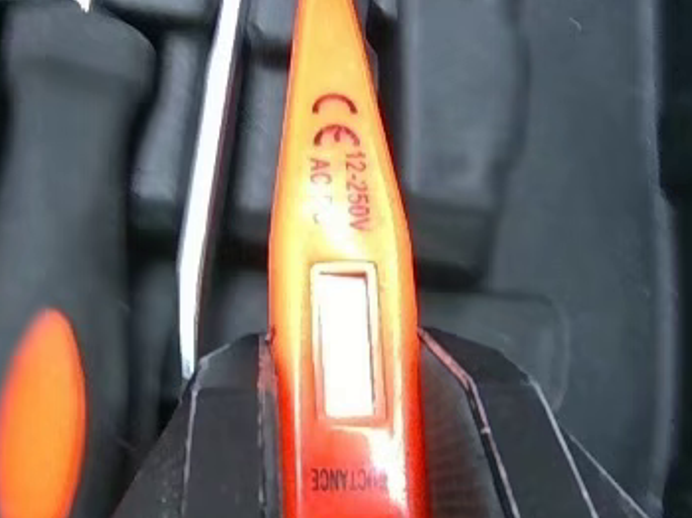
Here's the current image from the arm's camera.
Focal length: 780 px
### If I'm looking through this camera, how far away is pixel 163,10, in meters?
Around 0.112 m.

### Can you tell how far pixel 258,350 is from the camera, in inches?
Around 3.4 in.

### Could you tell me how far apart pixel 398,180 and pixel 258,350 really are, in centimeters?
Around 3.5 cm.

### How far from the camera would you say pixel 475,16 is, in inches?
Around 4.6 in.

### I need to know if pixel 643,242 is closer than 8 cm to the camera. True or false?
False.

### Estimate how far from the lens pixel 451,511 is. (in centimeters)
Around 7.3 cm.

